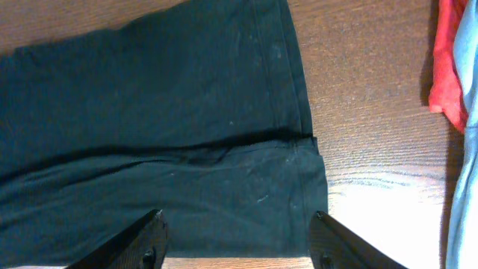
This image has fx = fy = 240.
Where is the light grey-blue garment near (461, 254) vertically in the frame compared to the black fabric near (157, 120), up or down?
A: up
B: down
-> B
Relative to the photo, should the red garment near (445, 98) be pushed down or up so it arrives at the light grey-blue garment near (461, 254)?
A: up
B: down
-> B
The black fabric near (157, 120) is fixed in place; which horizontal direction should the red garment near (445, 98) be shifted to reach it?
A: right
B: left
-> B
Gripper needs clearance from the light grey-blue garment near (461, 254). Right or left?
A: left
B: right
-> A
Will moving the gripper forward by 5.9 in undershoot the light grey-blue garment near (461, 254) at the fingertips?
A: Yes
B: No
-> B
